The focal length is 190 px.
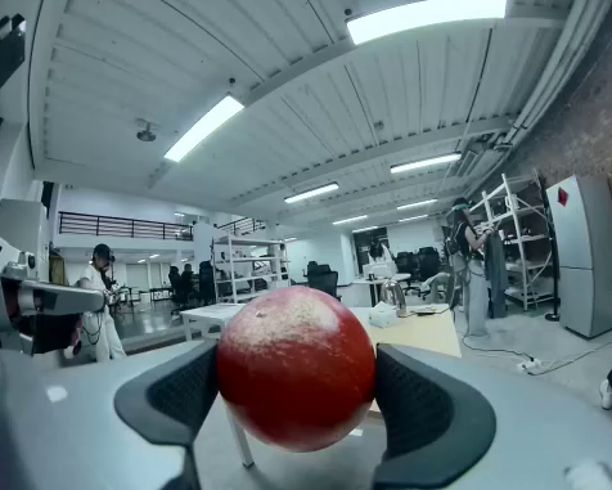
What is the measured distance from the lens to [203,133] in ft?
5.334

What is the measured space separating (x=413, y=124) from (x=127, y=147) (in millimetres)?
3950

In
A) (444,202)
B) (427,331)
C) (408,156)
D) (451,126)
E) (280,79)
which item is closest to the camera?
(427,331)

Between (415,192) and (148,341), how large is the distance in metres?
6.924

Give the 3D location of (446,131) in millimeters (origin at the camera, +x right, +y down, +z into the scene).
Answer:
(2164, -1734, 2394)

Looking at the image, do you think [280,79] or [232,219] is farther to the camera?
[232,219]

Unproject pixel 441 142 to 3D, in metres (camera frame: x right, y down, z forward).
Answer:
(2.089, -1.581, 2.472)

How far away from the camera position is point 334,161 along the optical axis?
3259mm

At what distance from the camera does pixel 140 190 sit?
2.682 m

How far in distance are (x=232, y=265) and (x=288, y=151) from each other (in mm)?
2295

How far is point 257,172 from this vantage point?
132.45 inches

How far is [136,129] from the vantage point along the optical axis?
5.346 ft

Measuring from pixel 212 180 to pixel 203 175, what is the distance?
0.812 feet

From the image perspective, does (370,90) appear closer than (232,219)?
Yes

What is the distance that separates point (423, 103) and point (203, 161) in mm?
3200

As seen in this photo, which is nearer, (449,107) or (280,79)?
(280,79)

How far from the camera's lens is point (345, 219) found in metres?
5.577

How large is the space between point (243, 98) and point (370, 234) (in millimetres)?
5351

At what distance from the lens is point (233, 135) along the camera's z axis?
7.418ft

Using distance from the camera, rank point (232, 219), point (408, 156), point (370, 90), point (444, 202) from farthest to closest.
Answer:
point (232, 219) > point (444, 202) > point (408, 156) > point (370, 90)

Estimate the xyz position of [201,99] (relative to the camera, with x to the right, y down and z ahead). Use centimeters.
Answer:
(-105.4, -150.5, 157.3)

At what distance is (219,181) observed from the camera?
3.395m

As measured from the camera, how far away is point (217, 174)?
123.67 inches
